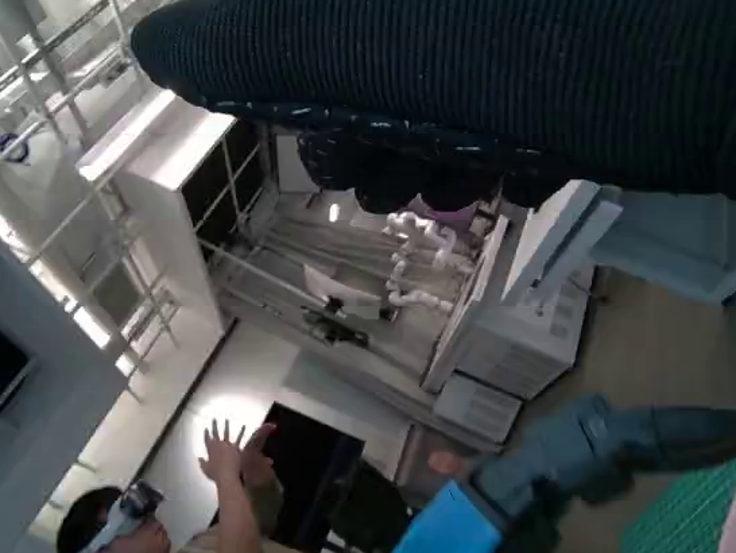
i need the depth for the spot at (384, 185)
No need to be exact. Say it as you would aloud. one hundred twenty-eight millimetres
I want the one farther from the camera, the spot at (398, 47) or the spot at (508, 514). the spot at (508, 514)
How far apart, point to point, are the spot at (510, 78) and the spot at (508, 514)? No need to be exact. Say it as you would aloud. one hundred ninety-three millimetres
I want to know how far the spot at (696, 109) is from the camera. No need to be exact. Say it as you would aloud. sixty-nine millimetres
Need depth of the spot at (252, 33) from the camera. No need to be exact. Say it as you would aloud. eighty-six millimetres
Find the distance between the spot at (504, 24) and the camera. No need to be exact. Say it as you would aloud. seventy-five millimetres
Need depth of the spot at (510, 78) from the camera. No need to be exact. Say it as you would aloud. seventy-seven millimetres
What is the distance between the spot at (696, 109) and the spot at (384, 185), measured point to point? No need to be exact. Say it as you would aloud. seventy-one millimetres
